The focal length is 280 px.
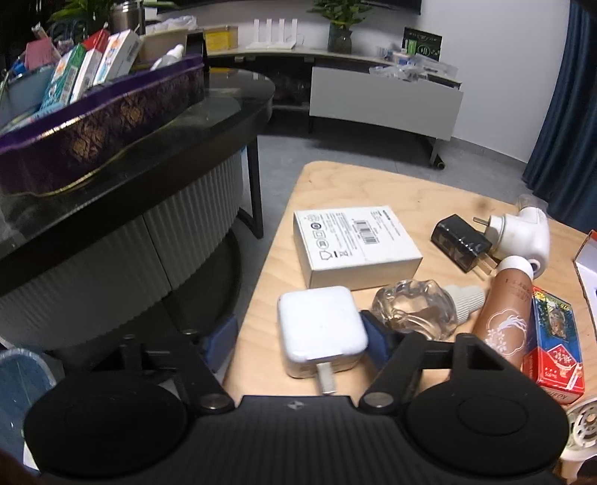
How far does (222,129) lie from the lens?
0.227 meters

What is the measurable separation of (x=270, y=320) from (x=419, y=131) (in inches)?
44.36

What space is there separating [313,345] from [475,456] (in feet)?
0.313

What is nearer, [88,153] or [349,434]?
[349,434]

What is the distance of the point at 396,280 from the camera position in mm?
183

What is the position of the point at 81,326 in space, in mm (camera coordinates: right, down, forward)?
(-255, 84, 244)

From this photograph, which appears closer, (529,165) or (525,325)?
(525,325)

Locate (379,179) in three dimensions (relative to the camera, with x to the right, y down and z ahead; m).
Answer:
(0.090, -0.085, 0.293)

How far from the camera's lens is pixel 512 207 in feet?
0.934

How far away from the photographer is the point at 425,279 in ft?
0.645

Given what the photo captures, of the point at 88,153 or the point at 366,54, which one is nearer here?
the point at 88,153

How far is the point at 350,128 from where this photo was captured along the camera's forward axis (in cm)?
140.1

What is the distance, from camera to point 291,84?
108.4cm

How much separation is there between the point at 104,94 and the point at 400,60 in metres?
1.220

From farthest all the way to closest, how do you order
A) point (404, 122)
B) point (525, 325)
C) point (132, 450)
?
point (404, 122)
point (525, 325)
point (132, 450)

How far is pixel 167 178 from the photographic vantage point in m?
0.191

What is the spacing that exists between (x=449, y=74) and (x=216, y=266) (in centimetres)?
135.3

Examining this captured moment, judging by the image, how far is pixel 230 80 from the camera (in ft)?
1.327

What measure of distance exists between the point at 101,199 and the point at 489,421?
21.7 cm

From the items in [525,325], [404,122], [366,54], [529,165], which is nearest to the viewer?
[525,325]

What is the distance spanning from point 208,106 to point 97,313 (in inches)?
10.62

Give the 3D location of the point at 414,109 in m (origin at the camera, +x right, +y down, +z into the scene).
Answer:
(0.466, -0.585, 0.936)

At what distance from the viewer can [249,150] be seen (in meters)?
0.585
